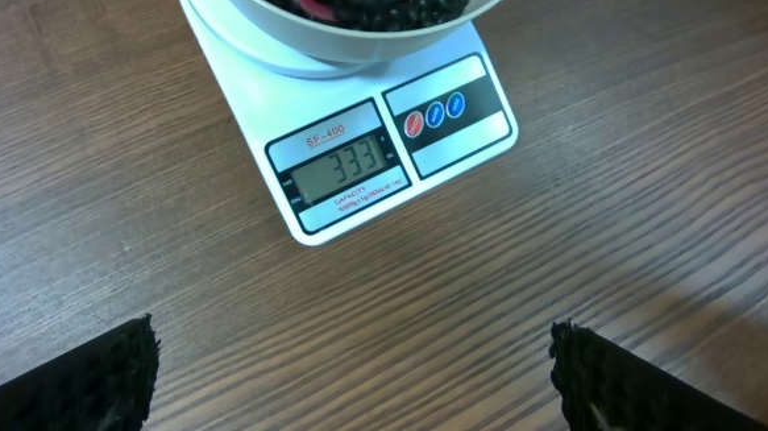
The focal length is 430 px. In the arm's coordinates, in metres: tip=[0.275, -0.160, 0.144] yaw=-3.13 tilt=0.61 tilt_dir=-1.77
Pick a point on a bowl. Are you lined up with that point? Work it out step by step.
Bowl: pixel (326, 41)
Going straight down, the gripper lands at: (324, 288)
Offset right in the picture ~ -0.007 m
Offset up in the picture ~ 0.104 m
Picture right, in the arm's axes = (cos(yaw), sin(yaw)) = (cos(-3.13), sin(-3.13)) = (-1.000, -0.012)
Picture up, in the arm's axes = (-sin(yaw), cos(yaw)) = (0.012, -1.000)
Move = offset right * picture right + offset up * picture up = -0.007 * (-1.000, -0.012) + 0.104 * (0.012, -1.000) = (0.008, -0.104) m
New position = tip + move = (0.275, -0.160) + (0.008, -0.104) = (0.283, -0.264) m
Distance to move = sqrt(0.008**2 + (-0.104)**2) = 0.104 m
Lined up (within 0.02 m)? 0.104 >= 0.02, so no
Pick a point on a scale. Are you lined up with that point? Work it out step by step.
Scale: pixel (469, 143)
Going straight down, the gripper lands at: (324, 288)
Offset right in the picture ~ 0.083 m
Offset up in the picture ~ 0.087 m
Picture right, in the arm's axes = (cos(yaw), sin(yaw)) = (cos(-3.13), sin(-3.13)) = (-1.000, -0.012)
Picture up, in the arm's axes = (-sin(yaw), cos(yaw)) = (0.012, -1.000)
Move = offset right * picture right + offset up * picture up = 0.083 * (-1.000, -0.012) + 0.087 * (0.012, -1.000) = (-0.082, -0.088) m
New position = tip + move = (0.275, -0.160) + (-0.082, -0.088) = (0.193, -0.248) m
Distance to move = sqrt((-0.082)**2 + (-0.088)**2) = 0.120 m
Lined up (within 0.02 m)? 0.120 >= 0.02, so no
